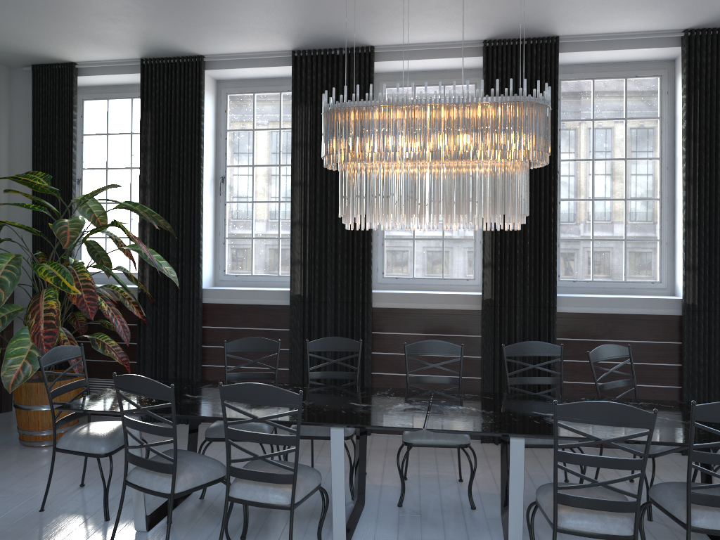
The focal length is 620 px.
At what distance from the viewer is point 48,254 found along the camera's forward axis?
5.50 m

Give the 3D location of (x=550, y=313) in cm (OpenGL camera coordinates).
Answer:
(153, -55, -502)

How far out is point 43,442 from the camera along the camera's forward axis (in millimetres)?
4879

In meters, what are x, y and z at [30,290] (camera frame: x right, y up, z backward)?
(-3.16, -0.44, -5.98)

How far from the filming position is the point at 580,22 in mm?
4719

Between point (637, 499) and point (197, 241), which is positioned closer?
point (637, 499)

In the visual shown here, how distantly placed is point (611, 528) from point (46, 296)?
389cm

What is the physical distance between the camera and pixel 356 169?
341cm

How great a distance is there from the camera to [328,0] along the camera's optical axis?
4340 mm

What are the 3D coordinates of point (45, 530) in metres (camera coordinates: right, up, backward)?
(-1.74, -1.58, -3.44)

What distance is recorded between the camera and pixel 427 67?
5.54m

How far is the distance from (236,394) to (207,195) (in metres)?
3.30

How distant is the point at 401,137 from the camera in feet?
10.8

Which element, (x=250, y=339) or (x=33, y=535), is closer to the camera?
(x=33, y=535)

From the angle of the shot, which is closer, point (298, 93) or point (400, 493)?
point (400, 493)

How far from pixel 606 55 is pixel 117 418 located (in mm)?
5367

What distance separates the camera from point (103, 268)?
5.03 meters

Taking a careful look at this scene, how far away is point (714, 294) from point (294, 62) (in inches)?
154

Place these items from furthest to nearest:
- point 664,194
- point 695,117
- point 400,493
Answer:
point 664,194
point 695,117
point 400,493

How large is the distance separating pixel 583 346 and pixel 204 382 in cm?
298

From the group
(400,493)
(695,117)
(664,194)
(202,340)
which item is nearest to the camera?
(400,493)

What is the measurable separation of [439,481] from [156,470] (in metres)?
2.02

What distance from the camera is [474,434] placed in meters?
3.00
